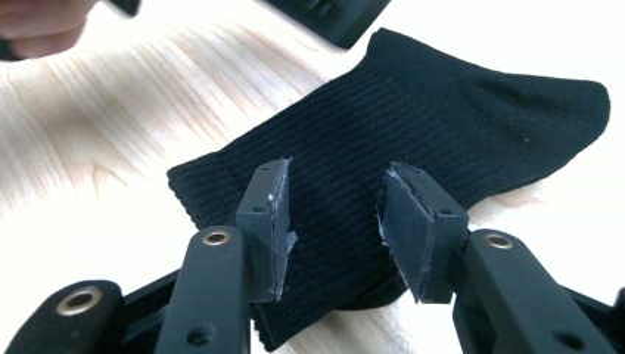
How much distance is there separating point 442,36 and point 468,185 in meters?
0.112

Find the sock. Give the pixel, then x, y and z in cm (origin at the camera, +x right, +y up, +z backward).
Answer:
[456,111], at (6.0, 2.7, -13.4)

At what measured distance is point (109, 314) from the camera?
0.053m

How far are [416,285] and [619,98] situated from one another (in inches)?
6.32

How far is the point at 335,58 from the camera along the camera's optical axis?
180 mm

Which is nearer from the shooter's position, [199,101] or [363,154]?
[363,154]

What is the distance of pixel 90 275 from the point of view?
0.127 meters

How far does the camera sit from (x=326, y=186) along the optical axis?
11.4cm

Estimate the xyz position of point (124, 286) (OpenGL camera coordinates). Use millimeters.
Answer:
(-73, -43, -123)

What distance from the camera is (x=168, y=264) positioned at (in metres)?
0.127

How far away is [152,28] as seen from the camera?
0.205 m

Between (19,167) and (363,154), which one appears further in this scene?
(19,167)

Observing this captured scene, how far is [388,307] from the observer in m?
0.105

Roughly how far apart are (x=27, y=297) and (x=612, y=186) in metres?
0.238

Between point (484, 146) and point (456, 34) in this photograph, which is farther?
point (456, 34)

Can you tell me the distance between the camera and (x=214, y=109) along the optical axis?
16.6cm

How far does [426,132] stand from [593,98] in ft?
0.271

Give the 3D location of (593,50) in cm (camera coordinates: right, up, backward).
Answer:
(15.0, 6.7, -17.0)
